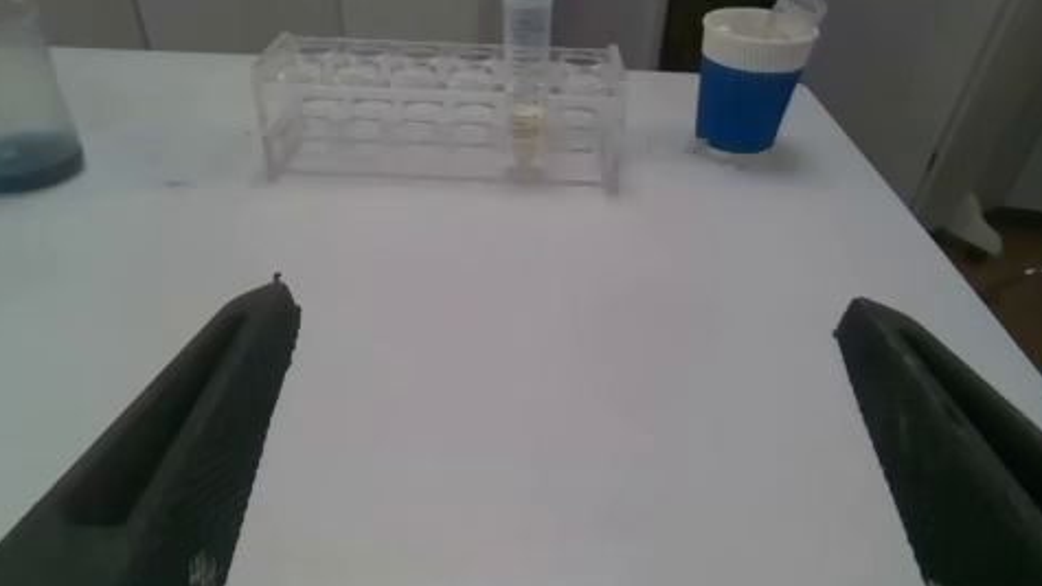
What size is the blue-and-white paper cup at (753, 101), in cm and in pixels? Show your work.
Real size ≈ 9.9 cm
Opposite edges: (749, 152), (762, 10)
Apparent size = √((762 − 749)² + (152 − 10)²) = 143 px
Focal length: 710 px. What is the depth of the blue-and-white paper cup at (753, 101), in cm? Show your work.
Depth = focal length × real size / apparent size = 710 × 9.9 / 143 = 49.2 cm
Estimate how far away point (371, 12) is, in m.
1.25
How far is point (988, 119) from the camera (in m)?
1.53
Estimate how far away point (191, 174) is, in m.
0.48
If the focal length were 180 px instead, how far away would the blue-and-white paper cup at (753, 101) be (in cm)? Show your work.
Depth = focal length × real size / apparent size = 180 × 9.9 / 143 = 12.5 cm
